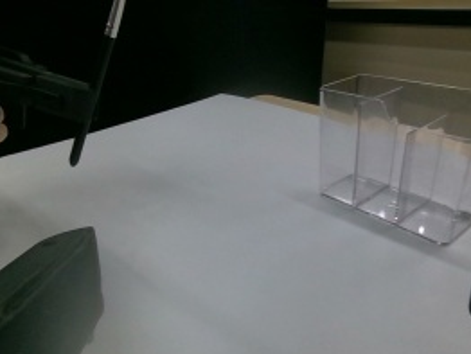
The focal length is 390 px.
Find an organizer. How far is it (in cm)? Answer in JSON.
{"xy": [408, 130], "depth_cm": 27.3}
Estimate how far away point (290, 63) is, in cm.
130.6
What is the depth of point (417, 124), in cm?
32.4
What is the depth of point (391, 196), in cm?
30.7
